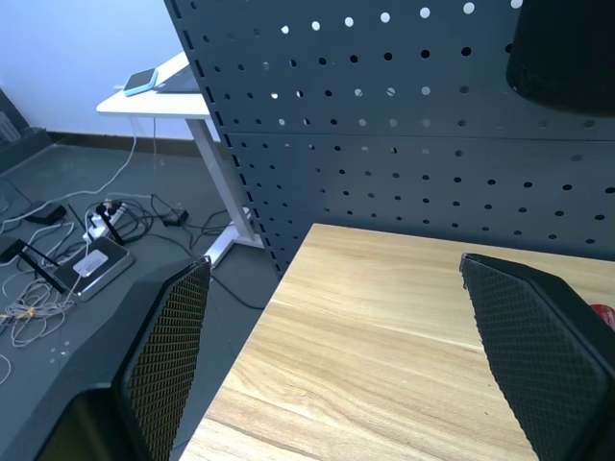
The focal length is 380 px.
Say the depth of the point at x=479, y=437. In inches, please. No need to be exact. Looks like 8 inches.
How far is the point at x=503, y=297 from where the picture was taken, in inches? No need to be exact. 3 inches from the camera.
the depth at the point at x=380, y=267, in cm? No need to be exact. It's 33 centimetres away.
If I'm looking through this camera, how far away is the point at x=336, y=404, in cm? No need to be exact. Somewhere near 25 centimetres.
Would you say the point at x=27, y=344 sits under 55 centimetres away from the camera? No
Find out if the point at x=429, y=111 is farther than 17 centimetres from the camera Yes
